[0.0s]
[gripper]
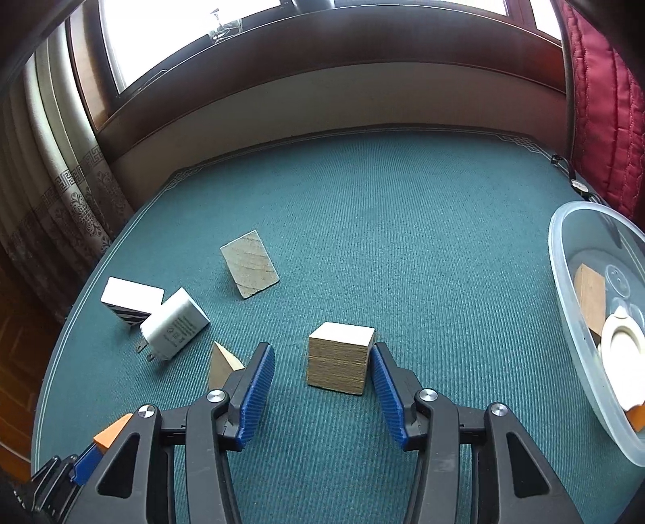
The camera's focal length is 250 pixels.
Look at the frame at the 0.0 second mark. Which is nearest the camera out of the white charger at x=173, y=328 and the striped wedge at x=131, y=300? Pretty sure it's the white charger.
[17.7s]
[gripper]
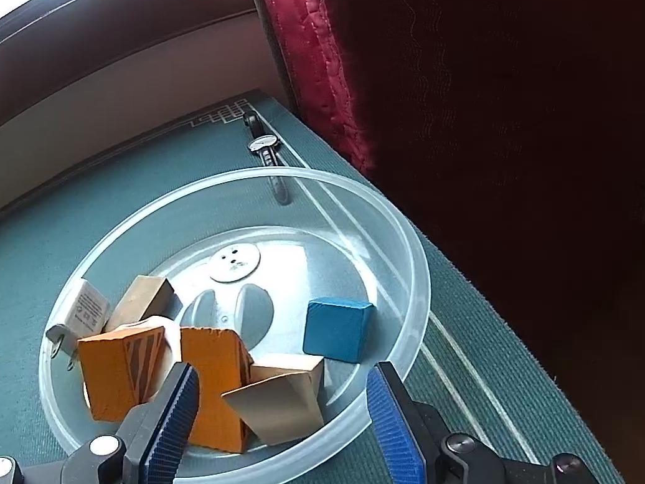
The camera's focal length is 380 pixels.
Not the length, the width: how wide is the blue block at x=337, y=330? The blue block at x=337, y=330: about 32 mm.
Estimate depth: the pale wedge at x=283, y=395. Its depth is about 152 mm.
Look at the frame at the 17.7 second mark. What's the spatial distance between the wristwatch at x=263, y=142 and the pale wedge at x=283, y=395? Just about 288 mm.
